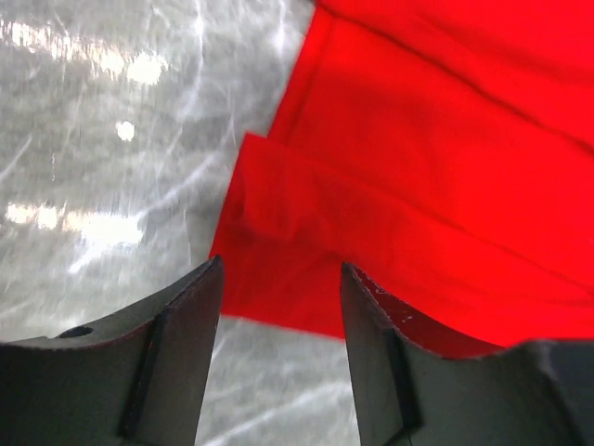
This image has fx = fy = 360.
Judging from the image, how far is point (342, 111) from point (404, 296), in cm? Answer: Straight line: 10.5 centimeters.
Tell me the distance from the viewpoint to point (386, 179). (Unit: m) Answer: About 0.176 meters from the camera.
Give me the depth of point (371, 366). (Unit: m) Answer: The camera is 0.090 meters from point (371, 366).
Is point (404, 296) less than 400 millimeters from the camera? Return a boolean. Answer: true
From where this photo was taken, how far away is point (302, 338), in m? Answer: That's 0.199 meters.
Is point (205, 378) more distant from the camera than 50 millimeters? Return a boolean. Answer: true
